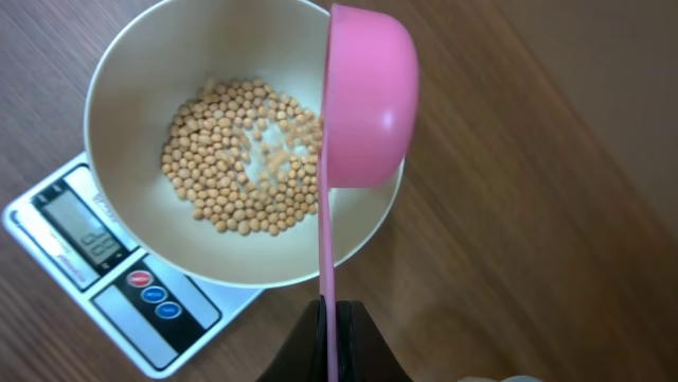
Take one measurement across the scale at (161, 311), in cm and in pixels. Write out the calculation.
True size ≈ 15.3 cm
Edges: (48, 176), (210, 339)
Size in pixels = √((210 − 48)² + (339 − 176)²) = 230 px
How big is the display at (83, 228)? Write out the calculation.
True size ≈ 5.1 cm
Edges: (56, 197), (108, 256)
Size in pixels = √((108 − 56)² + (256 − 197)²) = 79 px
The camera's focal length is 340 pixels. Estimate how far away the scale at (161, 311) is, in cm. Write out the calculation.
Distance = focal length × true size / size in pixels = 340 × 15.3 / 230 = 22.6 cm
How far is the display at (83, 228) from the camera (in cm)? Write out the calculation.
Distance = focal length × true size / size in pixels = 340 × 5.1 / 79 = 21.9 cm
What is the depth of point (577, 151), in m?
0.395
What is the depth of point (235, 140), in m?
0.229
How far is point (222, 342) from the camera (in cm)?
25.4
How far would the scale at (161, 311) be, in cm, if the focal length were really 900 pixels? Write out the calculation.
Distance = focal length × true size / size in pixels = 900 × 15.3 / 230 = 59.9 cm
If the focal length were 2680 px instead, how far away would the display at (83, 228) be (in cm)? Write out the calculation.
Distance = focal length × true size / size in pixels = 2680 × 5.1 / 79 = 173.0 cm
